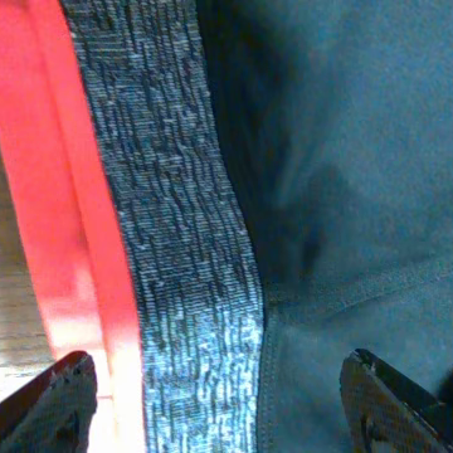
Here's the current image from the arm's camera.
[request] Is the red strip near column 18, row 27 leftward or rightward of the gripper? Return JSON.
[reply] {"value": "left"}
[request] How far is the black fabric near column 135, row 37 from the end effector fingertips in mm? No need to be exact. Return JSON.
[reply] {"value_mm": 88}
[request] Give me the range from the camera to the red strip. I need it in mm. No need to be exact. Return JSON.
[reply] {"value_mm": 105}
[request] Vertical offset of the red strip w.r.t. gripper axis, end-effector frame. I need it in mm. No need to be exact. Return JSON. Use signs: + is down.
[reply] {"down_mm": -73}
